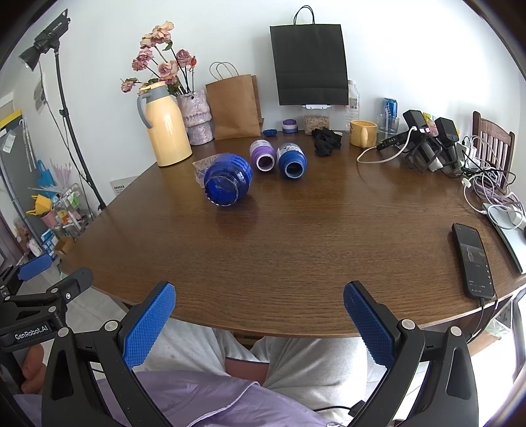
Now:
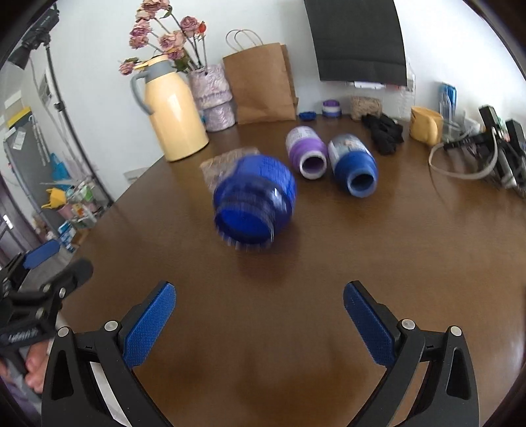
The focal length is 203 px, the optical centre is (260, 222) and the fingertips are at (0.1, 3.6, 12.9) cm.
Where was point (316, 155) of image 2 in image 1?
[267, 156]
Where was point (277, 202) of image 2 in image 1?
[241, 178]
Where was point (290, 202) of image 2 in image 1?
[248, 179]
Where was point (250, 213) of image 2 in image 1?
[224, 182]
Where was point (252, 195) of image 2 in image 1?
[227, 173]
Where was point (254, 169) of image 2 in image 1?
[228, 160]
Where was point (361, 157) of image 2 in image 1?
[295, 154]
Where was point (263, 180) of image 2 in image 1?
[233, 166]
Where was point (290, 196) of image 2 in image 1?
[248, 176]
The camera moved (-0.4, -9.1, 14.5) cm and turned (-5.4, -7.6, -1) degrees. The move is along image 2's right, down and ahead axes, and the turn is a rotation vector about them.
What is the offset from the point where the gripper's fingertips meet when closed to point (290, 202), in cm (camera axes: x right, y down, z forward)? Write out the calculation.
In image 1: (248, 179)
Lens distortion: small
Corrected for the turn = (248, 179) rotated by (5.4, 7.6, 1) degrees = (276, 158)
Shift in y = 158 − 202 = -44 px
Pixels from centre = 158 − 222 = -64 px
Depth = (focal length × move down − pixels from centre × move ahead) / shift = (203 × (-9.1) − (-64) × 14.5) / (-44) = (-1847.3 − (-928)) / (-44) = -919.3 / (-44) = 20.9 cm
Right of the camera = (x − centre x) × depth / focal length = (290 − 260) × 20.9 / 203 = 3.1 cm
Down from the camera = (y − centre y) × depth / focal length = (202 − 222) × 20.9 / 203 = -2.1 cm
Offset = (right, down, depth) − fingertips = (3.1, -2.1, 20.9) − (0.1, 3.6, 12.9) = (3.0, -5.7, 8.0) cm
Between the fingers? no
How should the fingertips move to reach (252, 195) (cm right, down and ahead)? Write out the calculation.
In image 1: (227, 173)
Lens distortion: too large to triangulate
Depth ≈ 18.5 cm
Right of the camera = (x − centre x) × depth / focal length = (252 − 260) × 18.5 / 203 = -0.7 cm
Down from the camera = (y − centre y) × depth / focal length = (195 − 222) × 18.5 / 203 = -2.5 cm
Offset = (right, down, depth) − fingertips = (-0.7, -2.5, 18.5) − (0.1, 3.6, 12.9) = (-0.8, -6.1, 5.6) cm
Between the fingers? no
